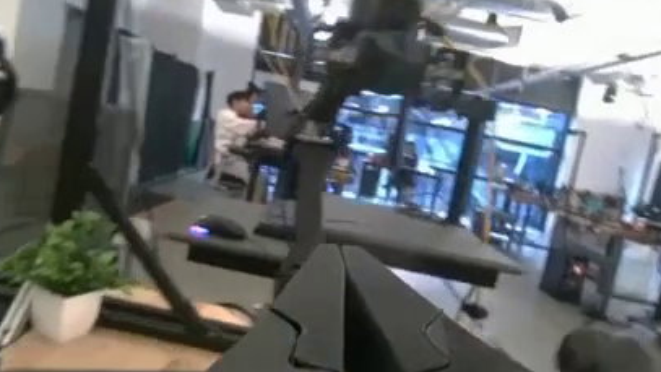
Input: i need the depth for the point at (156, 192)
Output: Estimated at 563.2 centimeters.
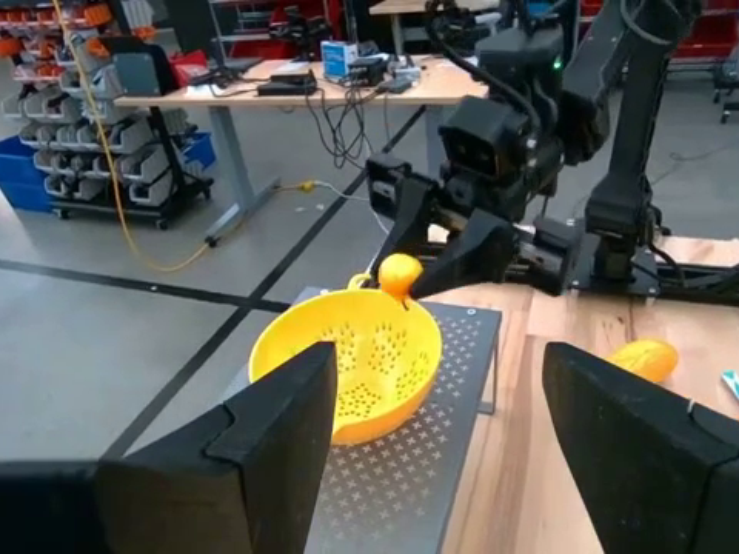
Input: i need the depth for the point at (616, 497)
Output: Estimated at 7.6 centimeters.
